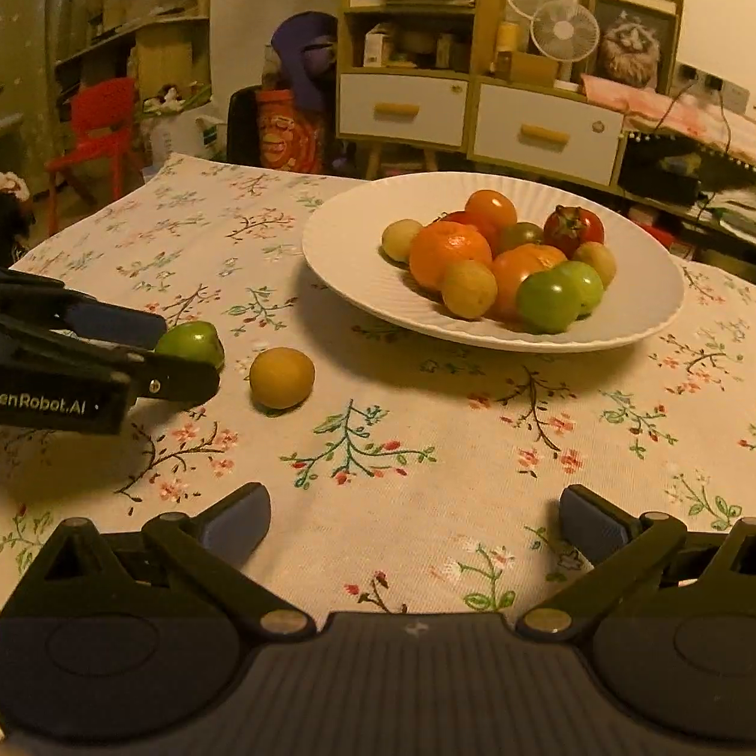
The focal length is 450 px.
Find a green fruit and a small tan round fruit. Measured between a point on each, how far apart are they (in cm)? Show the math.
Green fruit: pixel (193, 340), depth ≈ 18.4 cm
Small tan round fruit: pixel (283, 372), depth ≈ 17.5 cm
Offset in the image plane ≈ 5.0 cm
Depth offset = 18.4 − 17.5 = 0.9 cm
Straight-line distance = √(offset in the image plane² + depth offset²) = √(5.0² + 0.9²) = 5.1 cm
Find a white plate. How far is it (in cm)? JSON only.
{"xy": [643, 299], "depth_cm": 20.8}
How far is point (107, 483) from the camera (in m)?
0.148
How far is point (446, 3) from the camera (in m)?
0.798
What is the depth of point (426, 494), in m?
0.154
